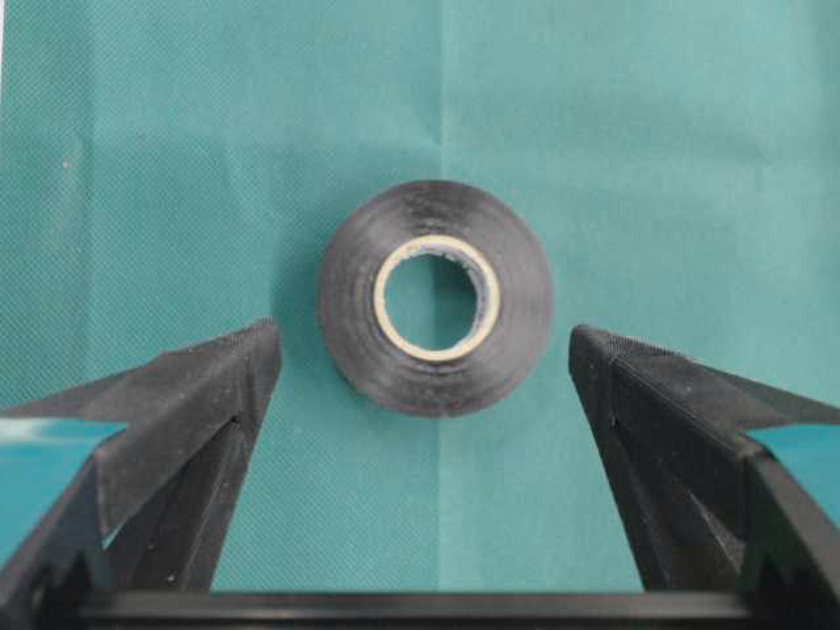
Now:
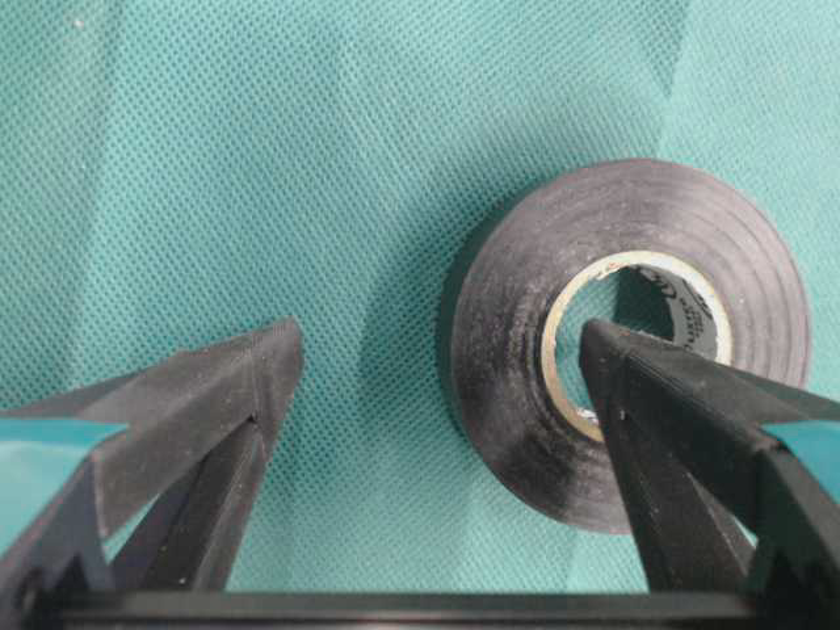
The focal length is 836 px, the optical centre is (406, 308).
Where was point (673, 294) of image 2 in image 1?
[468, 267]
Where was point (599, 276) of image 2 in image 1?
[405, 256]
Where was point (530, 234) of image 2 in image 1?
[355, 237]
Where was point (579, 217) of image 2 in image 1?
[384, 222]
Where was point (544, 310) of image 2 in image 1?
[372, 281]
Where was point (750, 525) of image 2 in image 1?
on the gripper
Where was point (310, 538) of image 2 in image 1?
[257, 467]
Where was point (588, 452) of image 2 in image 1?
[420, 367]
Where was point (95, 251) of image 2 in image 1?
[92, 300]
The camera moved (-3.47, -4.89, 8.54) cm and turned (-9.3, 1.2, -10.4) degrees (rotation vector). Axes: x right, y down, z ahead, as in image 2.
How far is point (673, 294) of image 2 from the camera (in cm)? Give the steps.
Match in image 1: (468, 267)
Lens distortion: small
Without the rotation = (468, 267) rotated by (9.3, -1.2, 10.4) degrees = (471, 140)
Shift in x = 471 - 673 = -202 px
Pixels from centre = 471 - 406 = 65 px
Depth = (focal length * move right - pixels from centre * move ahead) / shift = (836 * (-3.47) - 65 * 8.54) / (-202) = (-2900.92 - 555.1) / (-202) = -3456.02 / (-202) = 17.1 cm
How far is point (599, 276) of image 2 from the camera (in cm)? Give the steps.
Match in image 1: (405, 256)
Lens distortion: small
Without the rotation = (405, 256) rotated by (9.3, -1.2, 10.4) degrees = (409, 117)
Shift in x = 409 - 599 = -190 px
Pixels from centre = 409 - 406 = 3 px
Depth = (focal length * move right - pixels from centre * move ahead) / shift = (836 * (-3.47) - 3 * 8.54) / (-190) = (-2900.92 - 25.62) / (-190) = -2926.54 / (-190) = 15.4 cm
